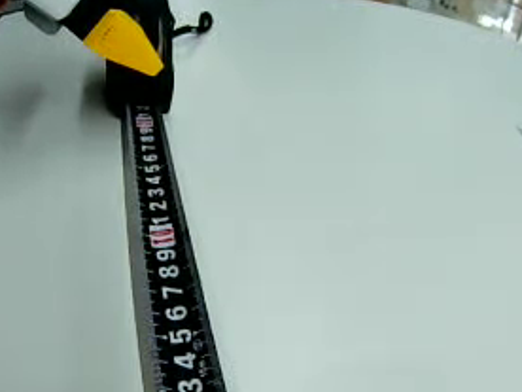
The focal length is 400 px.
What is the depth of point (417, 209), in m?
0.214
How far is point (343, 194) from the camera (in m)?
0.218
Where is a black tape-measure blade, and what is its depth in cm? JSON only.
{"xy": [180, 364], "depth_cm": 13.4}
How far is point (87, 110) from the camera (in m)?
0.271
